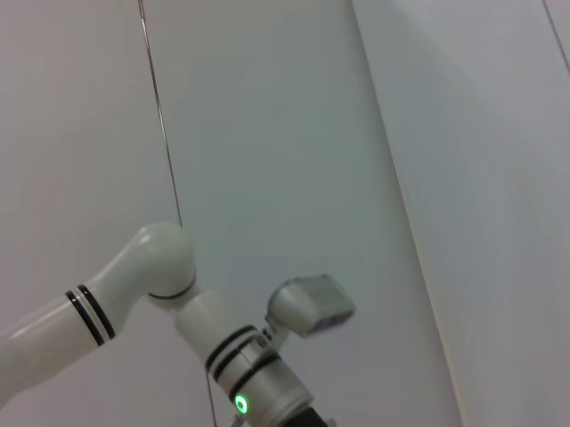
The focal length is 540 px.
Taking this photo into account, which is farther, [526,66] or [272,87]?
[272,87]

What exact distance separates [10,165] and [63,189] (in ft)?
0.278

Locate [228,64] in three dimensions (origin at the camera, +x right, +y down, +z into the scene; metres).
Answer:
(-0.110, -0.265, 0.951)

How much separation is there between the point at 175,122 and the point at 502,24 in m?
0.521

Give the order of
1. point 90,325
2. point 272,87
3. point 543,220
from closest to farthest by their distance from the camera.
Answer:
point 90,325
point 543,220
point 272,87

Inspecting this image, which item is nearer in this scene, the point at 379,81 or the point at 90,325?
the point at 90,325

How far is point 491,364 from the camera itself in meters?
0.836

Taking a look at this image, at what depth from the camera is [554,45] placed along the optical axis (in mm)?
705

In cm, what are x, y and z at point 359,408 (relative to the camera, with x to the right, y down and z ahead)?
(10.8, 30.6, 85.7)

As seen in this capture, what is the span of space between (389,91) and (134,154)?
1.551ft

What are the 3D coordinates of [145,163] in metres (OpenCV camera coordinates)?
(-0.234, -0.084, 0.870)

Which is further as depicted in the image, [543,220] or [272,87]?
[272,87]

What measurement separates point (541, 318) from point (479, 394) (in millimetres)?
187

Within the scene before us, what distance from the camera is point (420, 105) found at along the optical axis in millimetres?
929

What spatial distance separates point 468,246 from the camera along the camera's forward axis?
2.810ft

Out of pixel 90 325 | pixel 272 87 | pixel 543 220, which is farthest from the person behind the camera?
pixel 272 87

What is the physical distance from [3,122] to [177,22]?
330mm

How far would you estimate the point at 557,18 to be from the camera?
0.699m

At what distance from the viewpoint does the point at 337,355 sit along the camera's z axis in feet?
2.849

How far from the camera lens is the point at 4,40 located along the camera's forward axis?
860mm

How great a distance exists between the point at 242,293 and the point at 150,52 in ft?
1.423

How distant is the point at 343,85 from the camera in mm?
1001

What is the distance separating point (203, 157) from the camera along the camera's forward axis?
0.897 m
